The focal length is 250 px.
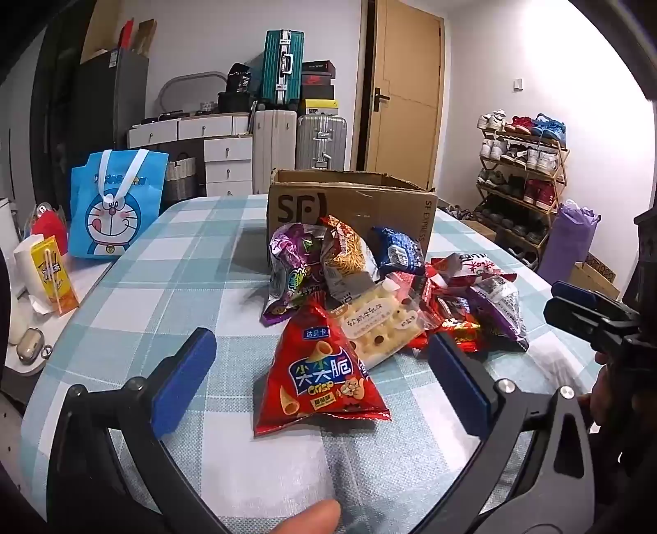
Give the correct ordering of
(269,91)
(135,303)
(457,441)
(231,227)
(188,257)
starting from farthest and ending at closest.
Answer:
(269,91) > (231,227) > (188,257) > (135,303) > (457,441)

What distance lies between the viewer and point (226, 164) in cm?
251.8

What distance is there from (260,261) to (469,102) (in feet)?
12.288

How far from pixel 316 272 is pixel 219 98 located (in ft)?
9.177

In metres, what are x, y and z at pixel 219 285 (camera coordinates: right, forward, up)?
(-0.172, 0.408, -0.045)

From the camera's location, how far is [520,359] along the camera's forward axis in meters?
0.261

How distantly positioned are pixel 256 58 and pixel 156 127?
4.781ft

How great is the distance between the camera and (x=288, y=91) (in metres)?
2.299

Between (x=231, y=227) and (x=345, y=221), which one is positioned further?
(x=231, y=227)

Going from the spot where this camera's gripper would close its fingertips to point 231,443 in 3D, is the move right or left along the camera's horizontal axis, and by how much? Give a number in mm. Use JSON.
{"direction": "left", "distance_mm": 82}

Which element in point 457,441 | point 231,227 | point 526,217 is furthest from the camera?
point 526,217

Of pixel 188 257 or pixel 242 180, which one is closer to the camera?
pixel 188 257

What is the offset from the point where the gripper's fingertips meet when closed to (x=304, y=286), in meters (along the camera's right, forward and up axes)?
(-0.022, 0.231, -0.005)

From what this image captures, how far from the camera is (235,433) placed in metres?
0.188

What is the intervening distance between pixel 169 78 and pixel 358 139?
2690 mm

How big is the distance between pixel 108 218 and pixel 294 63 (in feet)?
8.367

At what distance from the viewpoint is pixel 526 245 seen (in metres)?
1.788

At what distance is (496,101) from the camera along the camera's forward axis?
6.883 feet

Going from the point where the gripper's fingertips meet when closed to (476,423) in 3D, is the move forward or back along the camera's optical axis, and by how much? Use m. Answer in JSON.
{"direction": "back", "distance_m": 0.070}

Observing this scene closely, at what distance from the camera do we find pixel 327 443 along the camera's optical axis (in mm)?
187

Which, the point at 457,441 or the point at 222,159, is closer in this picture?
the point at 457,441

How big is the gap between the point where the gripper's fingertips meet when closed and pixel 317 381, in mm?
97

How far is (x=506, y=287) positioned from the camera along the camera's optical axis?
0.967 ft

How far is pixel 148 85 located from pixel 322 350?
3635mm

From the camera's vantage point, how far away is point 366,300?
309 mm

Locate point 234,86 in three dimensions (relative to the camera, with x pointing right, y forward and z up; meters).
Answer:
(-0.950, 2.203, 1.894)

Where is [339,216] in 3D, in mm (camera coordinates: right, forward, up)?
(31, 407, 69)
